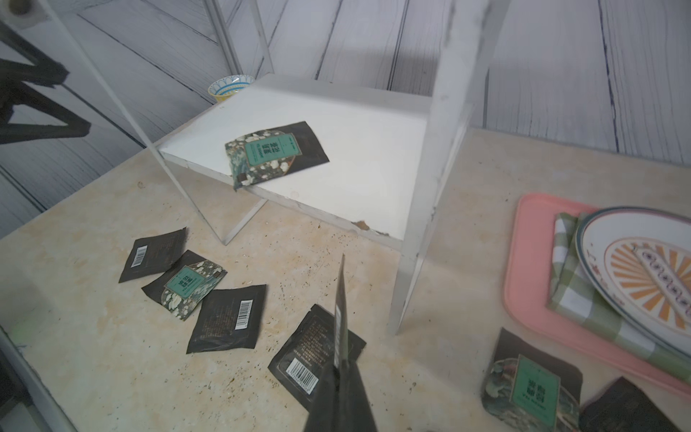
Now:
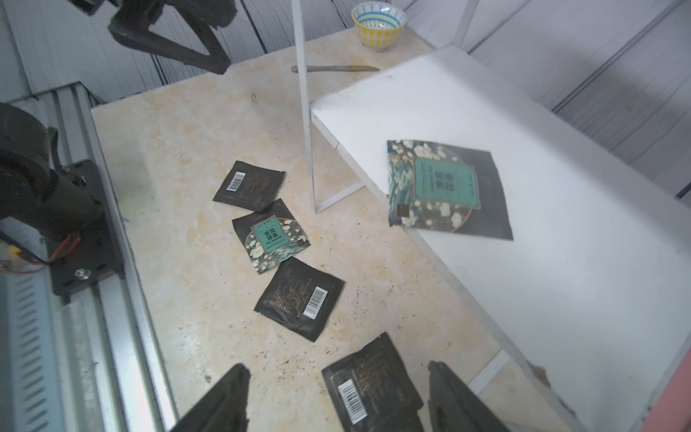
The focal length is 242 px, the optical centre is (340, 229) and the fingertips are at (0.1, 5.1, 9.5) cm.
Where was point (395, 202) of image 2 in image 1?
[235, 176]
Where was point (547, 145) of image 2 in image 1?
[343, 101]
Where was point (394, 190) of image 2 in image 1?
[234, 169]
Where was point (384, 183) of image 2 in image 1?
[227, 169]
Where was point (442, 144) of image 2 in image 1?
[267, 129]
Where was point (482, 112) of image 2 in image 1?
[295, 102]
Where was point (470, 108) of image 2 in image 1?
[286, 103]
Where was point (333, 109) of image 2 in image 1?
[179, 143]
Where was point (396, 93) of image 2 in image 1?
[229, 115]
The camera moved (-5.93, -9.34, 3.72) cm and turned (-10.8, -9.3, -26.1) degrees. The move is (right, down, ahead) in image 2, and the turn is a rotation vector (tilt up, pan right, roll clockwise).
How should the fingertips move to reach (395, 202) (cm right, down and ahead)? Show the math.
Same point in image 1: (235, 176)
Lens distortion: small
With the camera's turn undone = (235, 176) rotated by (10.8, 9.3, 26.1) degrees = (316, 96)
Parallax in y = 96 − 202 = -106 px
Pixels from centre = 96 − 229 = -133 px
Depth = (focal length × move down − pixels from centre × move ahead) ÷ parallax = (242 × (-9.34) − (-133) × 3.72) ÷ (-106) = (-2260.28 − (-494.76)) ÷ (-106) = -1765.52 ÷ (-106) = 16.7 cm
Right of the camera ≈ 3.8 cm
Down from the camera ≈ -1.7 cm
From the fingertips = (right, down, depth) − fingertips = (3.8, -1.7, 16.7) − (0.1, 5.1, 9.5) = (3.7, -6.8, 7.2) cm
Would closing now pinch that exact spot? no
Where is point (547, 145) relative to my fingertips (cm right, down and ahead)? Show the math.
Same point in image 1: (343, 101)
Lens distortion: small, but non-square pixels can throw off triangulation
Depth ≈ 20.1 cm
Right of the camera ≈ 17.2 cm
Down from the camera ≈ -6.5 cm
From the fingertips = (right, down, depth) − fingertips = (17.2, -6.5, 20.1) − (0.1, 5.1, 9.5) = (17.1, -11.6, 10.6) cm
Would closing now pinch that exact spot? no
